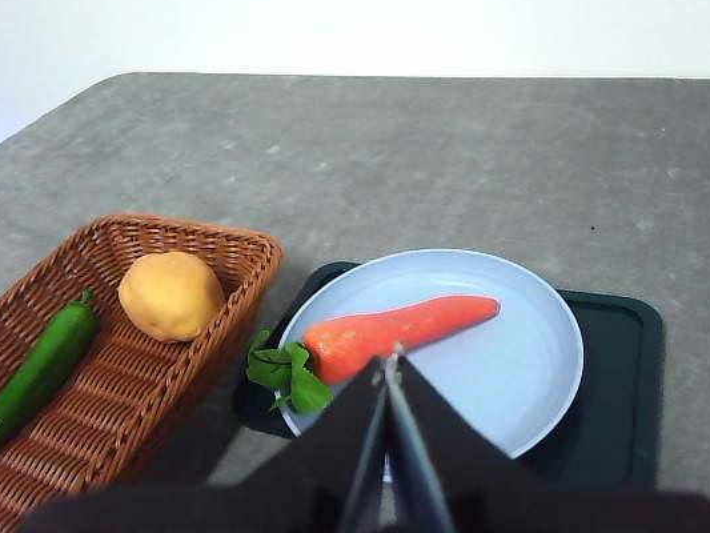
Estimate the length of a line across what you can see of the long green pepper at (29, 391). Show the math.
Physical size ≈ 2.9 cm
Opposite edges: (12, 377), (45, 404)
Apparent size = sqrt((45 - 12)^2 + (404 - 377)^2) = 43 px
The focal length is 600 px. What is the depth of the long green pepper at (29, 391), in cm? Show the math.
Distance = focal length * physical size / apparent size = 600 * 2.9 / 43 = 40.5 cm
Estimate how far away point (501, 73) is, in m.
0.753
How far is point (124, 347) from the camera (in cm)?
47.0
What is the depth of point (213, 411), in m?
0.414
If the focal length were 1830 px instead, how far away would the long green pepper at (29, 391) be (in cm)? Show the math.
Distance = focal length * physical size / apparent size = 1830 * 2.9 / 43 = 123.4 cm
